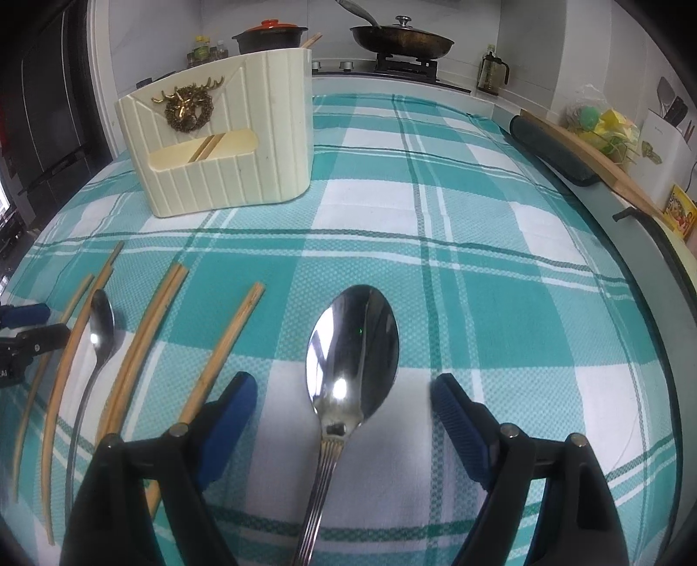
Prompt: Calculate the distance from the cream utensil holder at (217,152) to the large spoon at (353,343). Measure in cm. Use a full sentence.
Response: As the crow flies, the cream utensil holder at (217,152) to the large spoon at (353,343) is 17 centimeters.

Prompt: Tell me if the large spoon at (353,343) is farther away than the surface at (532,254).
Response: No.

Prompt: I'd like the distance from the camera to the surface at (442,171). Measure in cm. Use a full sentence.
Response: From the viewpoint of this photo, the surface at (442,171) is 25 centimeters away.

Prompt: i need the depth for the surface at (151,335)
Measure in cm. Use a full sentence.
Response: The surface at (151,335) appears at a camera distance of 12 centimeters.

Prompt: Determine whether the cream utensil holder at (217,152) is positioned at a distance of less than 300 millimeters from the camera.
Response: Yes.

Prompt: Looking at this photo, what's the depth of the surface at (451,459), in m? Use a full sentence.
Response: The surface at (451,459) sits 0.09 meters from the camera.

